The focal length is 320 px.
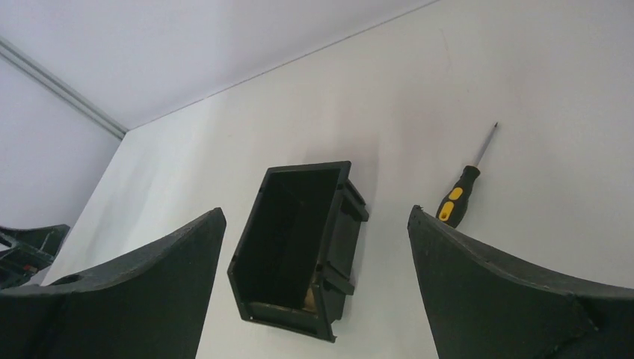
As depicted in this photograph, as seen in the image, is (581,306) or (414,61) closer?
(581,306)

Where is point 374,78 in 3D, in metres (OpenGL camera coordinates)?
(0.090, 0.166, -0.529)

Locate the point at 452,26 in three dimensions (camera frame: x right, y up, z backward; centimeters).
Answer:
(21.7, 25.0, -52.1)

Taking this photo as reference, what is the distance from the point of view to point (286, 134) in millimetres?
555

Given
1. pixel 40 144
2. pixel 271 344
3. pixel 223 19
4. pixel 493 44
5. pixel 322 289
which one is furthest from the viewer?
pixel 40 144

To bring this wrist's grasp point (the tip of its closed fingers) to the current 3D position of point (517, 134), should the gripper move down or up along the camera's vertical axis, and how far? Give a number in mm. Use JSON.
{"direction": "up", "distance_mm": 68}

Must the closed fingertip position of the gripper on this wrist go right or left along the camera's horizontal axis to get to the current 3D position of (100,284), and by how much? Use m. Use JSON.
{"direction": "left", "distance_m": 0.046}

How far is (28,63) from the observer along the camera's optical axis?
0.783 meters

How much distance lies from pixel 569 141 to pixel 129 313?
40.3 cm

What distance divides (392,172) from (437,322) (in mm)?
304

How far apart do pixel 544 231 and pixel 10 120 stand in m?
1.059

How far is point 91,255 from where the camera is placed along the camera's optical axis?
2.180 feet

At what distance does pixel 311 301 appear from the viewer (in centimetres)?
35.5

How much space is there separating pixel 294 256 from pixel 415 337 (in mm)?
168

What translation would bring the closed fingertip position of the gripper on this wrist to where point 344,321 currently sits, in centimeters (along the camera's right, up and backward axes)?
(2.7, -12.9, -18.3)

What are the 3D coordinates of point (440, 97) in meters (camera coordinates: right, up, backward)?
(0.166, 0.113, -0.441)

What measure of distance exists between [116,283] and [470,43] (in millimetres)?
540

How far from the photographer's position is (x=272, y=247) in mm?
396

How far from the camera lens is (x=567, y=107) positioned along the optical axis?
35.4 cm

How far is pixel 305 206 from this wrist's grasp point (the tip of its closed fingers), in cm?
28.3

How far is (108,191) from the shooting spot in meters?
0.800

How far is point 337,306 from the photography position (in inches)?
12.87

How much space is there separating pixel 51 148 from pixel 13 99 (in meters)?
0.132

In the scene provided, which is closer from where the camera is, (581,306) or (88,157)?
(581,306)

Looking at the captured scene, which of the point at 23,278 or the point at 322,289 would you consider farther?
the point at 23,278

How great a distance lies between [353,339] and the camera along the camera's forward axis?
0.317 meters

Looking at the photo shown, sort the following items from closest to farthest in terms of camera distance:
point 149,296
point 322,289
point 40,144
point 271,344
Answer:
1. point 149,296
2. point 322,289
3. point 271,344
4. point 40,144
